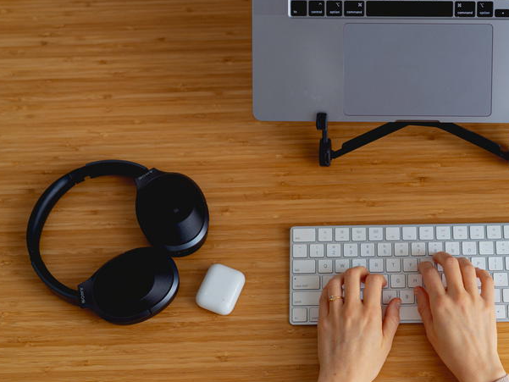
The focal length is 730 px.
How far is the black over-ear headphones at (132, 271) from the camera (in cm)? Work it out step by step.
Endpoints: (25, 235), (207, 235)
Real span ≈ 24.2 cm
Span in pixels = 207 − 25 = 182 px
Depth = focal length × real span / span in pixels = 730 × 24.2 / 182 = 97.1 cm
